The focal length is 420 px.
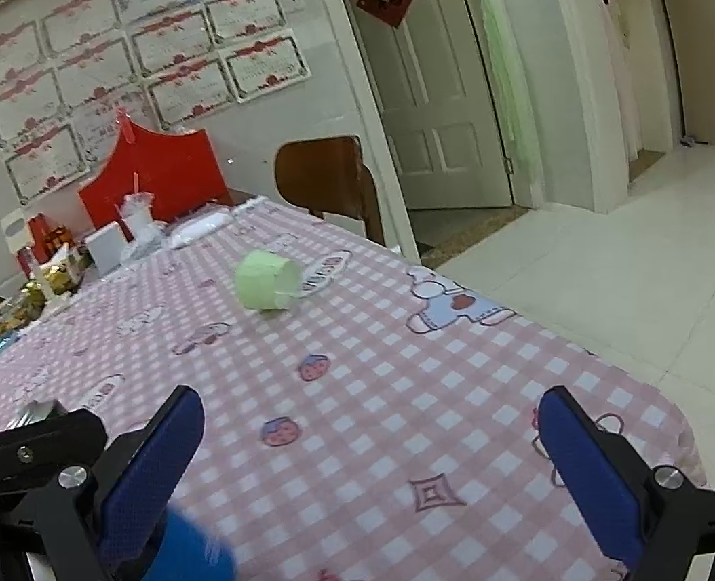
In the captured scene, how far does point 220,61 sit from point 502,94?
136.6cm

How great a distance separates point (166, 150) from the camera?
1027 millimetres

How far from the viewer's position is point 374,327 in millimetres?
348

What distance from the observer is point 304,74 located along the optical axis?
1342 millimetres

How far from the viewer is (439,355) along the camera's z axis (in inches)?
11.45

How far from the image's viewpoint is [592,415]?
0.659 feet

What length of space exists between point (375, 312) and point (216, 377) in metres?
0.153

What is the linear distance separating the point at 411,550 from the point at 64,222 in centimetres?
137.8

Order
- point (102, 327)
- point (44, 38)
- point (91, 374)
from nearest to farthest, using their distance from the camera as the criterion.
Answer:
point (91, 374), point (102, 327), point (44, 38)

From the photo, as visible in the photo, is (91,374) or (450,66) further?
(450,66)

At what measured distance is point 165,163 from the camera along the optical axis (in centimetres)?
103.6

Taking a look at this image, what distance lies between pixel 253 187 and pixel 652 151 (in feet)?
8.831

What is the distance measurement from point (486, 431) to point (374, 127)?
4.904 feet

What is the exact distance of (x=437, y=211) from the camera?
2.505m

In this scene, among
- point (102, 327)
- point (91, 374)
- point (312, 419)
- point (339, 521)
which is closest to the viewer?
point (339, 521)

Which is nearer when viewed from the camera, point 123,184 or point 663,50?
point 123,184

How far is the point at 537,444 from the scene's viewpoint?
7.89 inches

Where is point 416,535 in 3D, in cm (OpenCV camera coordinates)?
(2.8, 12.0, 17.9)

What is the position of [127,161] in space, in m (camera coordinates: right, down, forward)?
(-0.626, -0.344, 0.979)

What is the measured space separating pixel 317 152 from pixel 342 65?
71.2cm

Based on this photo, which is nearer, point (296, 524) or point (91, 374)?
point (296, 524)

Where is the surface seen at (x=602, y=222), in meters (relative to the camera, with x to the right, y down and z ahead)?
(1.185, -0.321, 1.774)

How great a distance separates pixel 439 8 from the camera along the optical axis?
1.765 m
